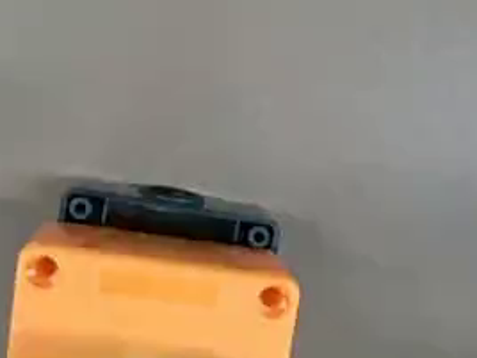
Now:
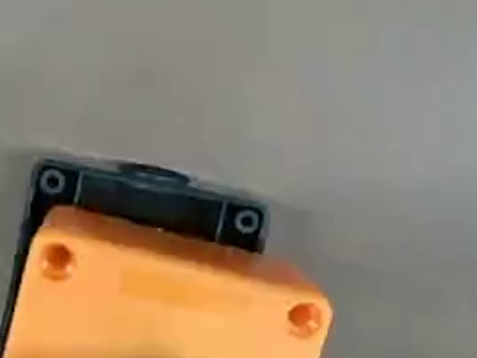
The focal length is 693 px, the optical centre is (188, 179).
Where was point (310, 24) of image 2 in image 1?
[308, 46]
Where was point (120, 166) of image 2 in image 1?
[142, 191]
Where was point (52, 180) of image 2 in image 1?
[79, 207]
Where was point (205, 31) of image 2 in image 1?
[211, 57]
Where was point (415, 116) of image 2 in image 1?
[410, 127]
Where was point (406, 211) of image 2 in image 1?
[405, 216]
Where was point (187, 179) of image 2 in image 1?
[204, 200]
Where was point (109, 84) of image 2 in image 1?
[124, 111]
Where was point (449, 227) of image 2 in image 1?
[446, 229]
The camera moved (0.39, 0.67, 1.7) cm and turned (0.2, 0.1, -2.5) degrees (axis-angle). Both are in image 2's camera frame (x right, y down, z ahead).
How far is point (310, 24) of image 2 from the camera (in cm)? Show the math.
Match in image 1: (308, 46)
Lens distortion: small
Corrected for the turn = (308, 46) rotated by (-0.2, -0.1, 2.5) degrees = (312, 54)
Parallax in y = 54 - 24 = 30 px
Pixels from centre = 54 - 179 = -125 px
Depth = (focal length × move down - pixels from centre × move ahead) / parallax = (693 × 0.67 - (-125) × 1.7) / 30 = (464.31 - (-212.5)) / 30 = 676.81 / 30 = 22.6 cm
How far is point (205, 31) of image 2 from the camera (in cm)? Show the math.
Match in image 1: (211, 57)
Lens distortion: small
Corrected for the turn = (211, 57) rotated by (-0.2, -0.1, 2.5) degrees = (215, 61)
Parallax in y = 61 - 31 = 30 px
Pixels from centre = 61 - 179 = -118 px
Depth = (focal length × move down - pixels from centre × move ahead) / parallax = (693 × 0.67 - (-118) × 1.7) / 30 = (464.31 - (-200.6)) / 30 = 664.91 / 30 = 22.2 cm
